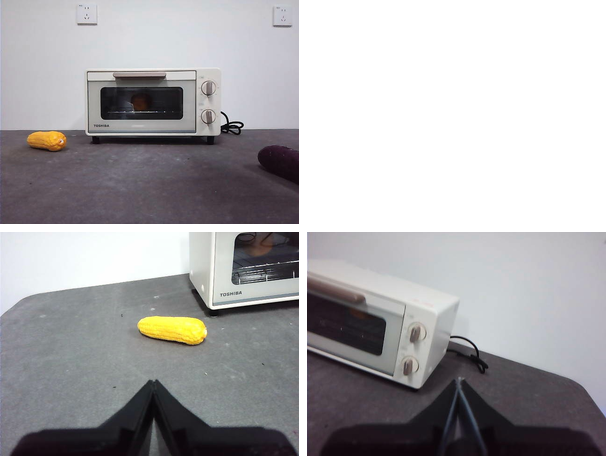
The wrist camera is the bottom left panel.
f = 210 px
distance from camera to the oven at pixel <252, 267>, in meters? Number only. 0.378
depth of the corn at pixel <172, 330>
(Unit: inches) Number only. 14.5
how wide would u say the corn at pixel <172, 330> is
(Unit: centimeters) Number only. 4.3
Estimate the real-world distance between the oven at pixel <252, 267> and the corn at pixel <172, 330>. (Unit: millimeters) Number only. 181
